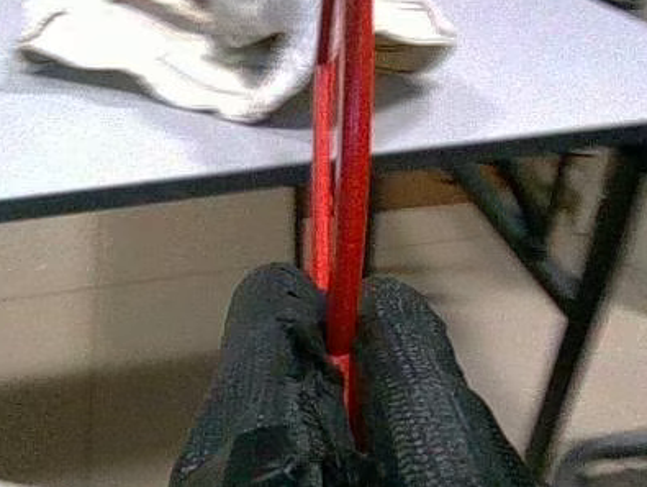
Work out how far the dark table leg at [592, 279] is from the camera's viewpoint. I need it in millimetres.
583 mm
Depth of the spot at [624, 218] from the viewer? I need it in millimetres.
531 mm
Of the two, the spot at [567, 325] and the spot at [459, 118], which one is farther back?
The spot at [567, 325]
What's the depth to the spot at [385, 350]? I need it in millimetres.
73 mm
